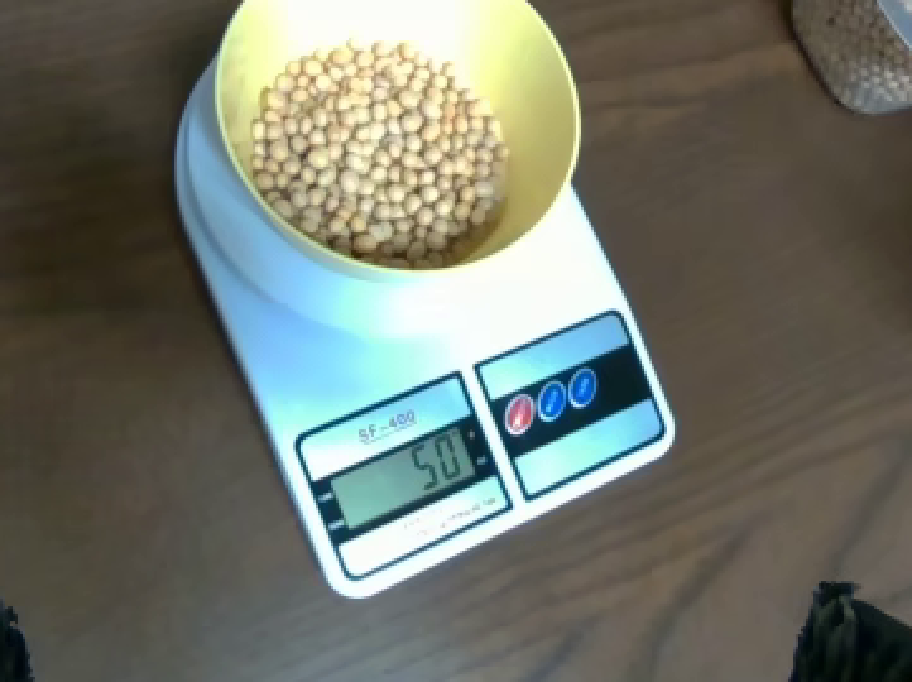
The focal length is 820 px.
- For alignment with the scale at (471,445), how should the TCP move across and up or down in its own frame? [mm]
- right: 21 millimetres, down: 93 millimetres
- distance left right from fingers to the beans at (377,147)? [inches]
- left: 0.5 inches
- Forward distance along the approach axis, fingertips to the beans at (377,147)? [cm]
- 22.5 centimetres
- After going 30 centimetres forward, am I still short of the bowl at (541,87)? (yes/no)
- no
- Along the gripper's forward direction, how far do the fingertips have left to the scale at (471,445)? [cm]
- 19.0 centimetres
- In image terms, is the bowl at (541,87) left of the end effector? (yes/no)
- no
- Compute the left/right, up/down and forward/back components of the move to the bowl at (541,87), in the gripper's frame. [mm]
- right: 45 millimetres, up: 30 millimetres, forward: 230 millimetres
